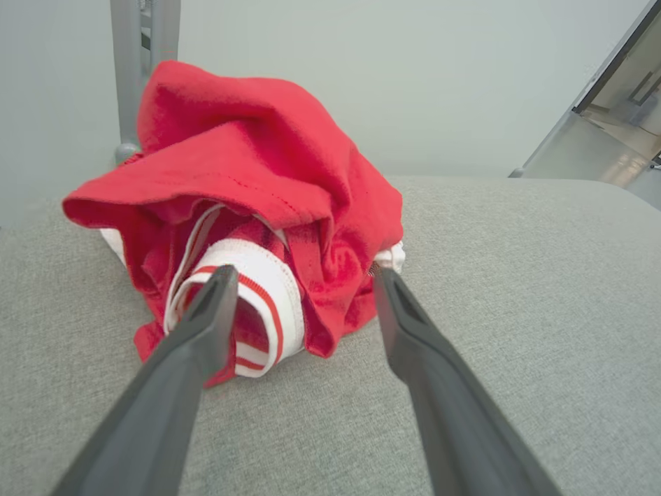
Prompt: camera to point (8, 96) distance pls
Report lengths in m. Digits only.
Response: 0.400

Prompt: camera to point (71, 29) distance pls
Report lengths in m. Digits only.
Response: 0.393

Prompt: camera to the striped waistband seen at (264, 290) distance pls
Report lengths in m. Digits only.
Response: 0.124

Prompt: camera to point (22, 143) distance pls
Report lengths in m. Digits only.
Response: 0.441

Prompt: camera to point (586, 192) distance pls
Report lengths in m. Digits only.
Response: 0.609

